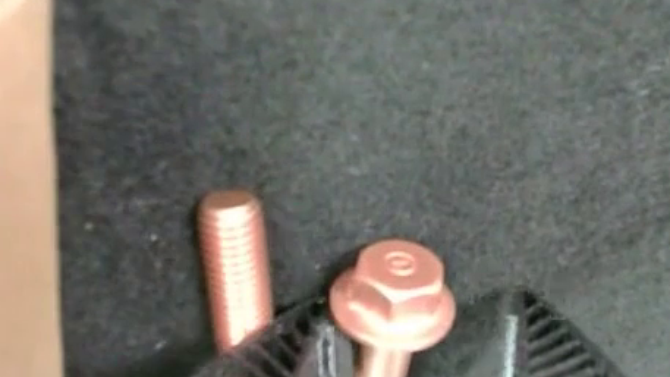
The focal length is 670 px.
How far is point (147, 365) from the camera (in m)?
0.12
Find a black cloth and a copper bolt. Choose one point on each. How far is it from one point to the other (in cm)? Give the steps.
Black cloth: pixel (581, 71), depth ≈ 11.0 cm
Copper bolt: pixel (232, 235), depth ≈ 10.3 cm
Offset in the image plane ≈ 6.2 cm
Depth offset = 11.0 − 10.3 = 0.7 cm
Straight-line distance = √(offset in the image plane² + depth offset²) = √(6.2² + 0.7²) = 6.2 cm
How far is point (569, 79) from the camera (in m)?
0.11
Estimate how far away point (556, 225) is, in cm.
12.8
